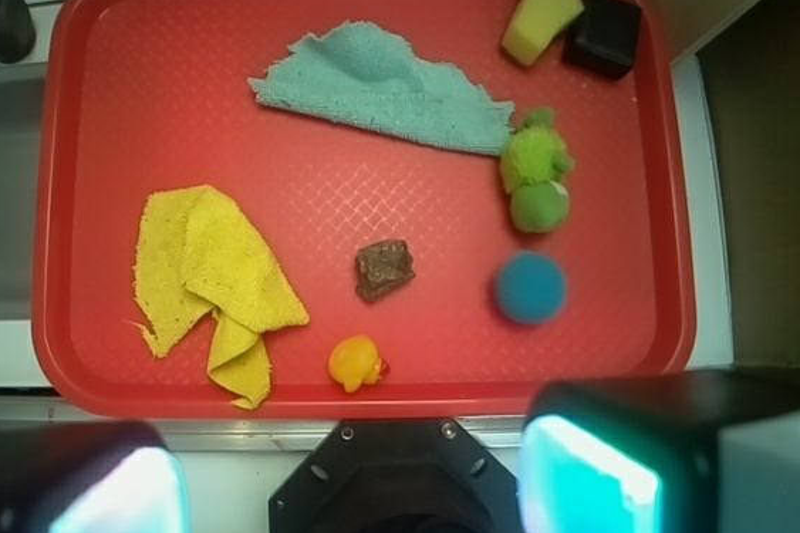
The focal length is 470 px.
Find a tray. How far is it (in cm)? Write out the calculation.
Pixel: (351, 392)
Opposite edges: (40, 188), (680, 180)
Span in the image = √((680 - 40)² + (188 - 180)²) = 640 px
Real span ≈ 40.8 cm
Distance from the camera = focal length × real span / span in the image = 470 × 40.8 / 640 = 30.0 cm
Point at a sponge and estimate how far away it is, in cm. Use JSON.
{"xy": [540, 13], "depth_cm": 28.8}
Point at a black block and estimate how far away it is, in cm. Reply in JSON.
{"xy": [603, 36], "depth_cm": 28.9}
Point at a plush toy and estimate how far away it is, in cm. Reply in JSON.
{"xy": [537, 176], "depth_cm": 27.0}
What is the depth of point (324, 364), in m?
0.29
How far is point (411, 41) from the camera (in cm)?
31.1
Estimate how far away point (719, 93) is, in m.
0.30
